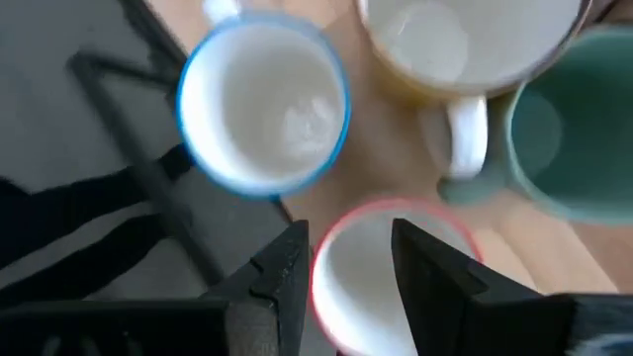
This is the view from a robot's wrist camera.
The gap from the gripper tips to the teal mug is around 8.9 inches.
